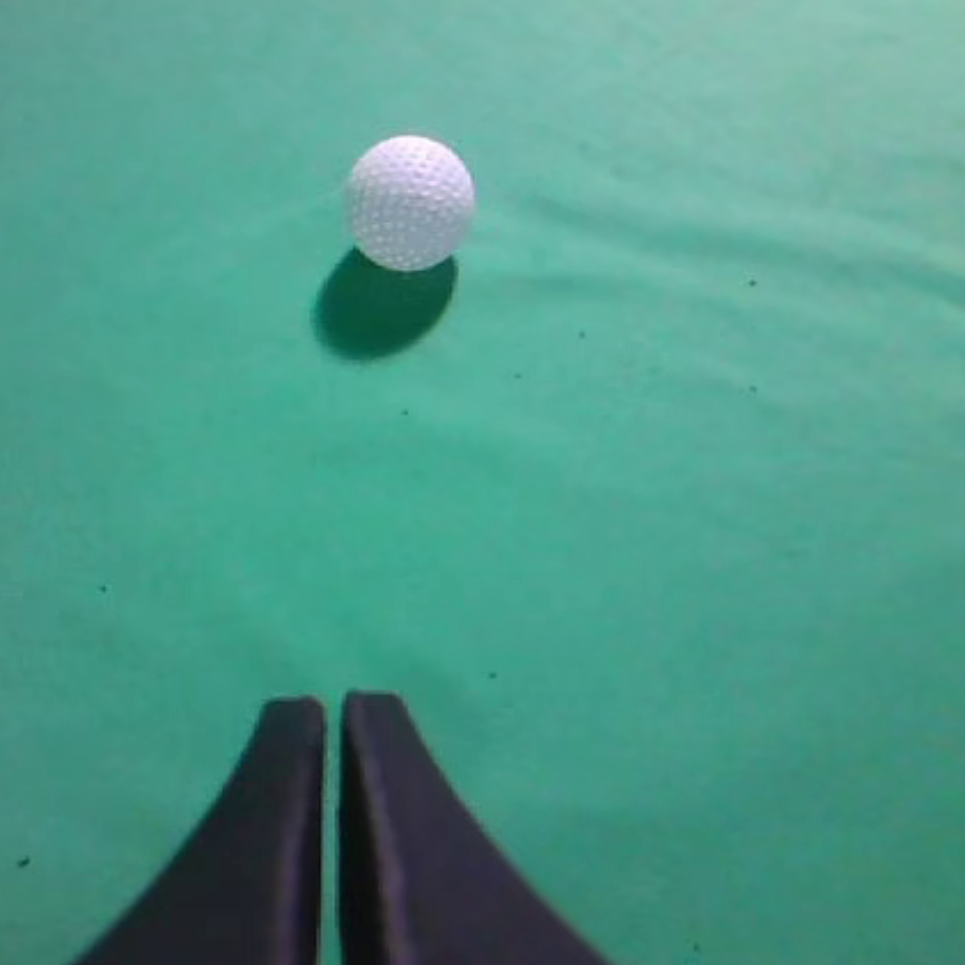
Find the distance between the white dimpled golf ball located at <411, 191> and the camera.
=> Roughly 327 mm
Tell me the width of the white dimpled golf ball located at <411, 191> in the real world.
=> Roughly 37 mm
